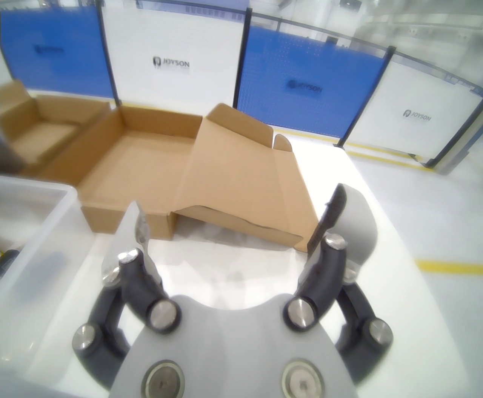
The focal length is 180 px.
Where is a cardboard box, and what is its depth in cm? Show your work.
Pixel: (217, 169)
Opposite edges: (53, 159), (303, 181)
Size in pixels = √((303 − 53)² + (181 − 159)²) = 251 px
True size ≈ 49.3 cm
Distance from the camera = focal length × true size ÷ size in pixels = 180 × 49.3 ÷ 251 = 35.4 cm
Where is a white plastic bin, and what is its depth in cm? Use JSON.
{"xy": [42, 206], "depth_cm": 22.8}
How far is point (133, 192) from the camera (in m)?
0.342
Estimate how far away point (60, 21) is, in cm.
169.2
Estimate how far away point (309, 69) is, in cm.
190.4
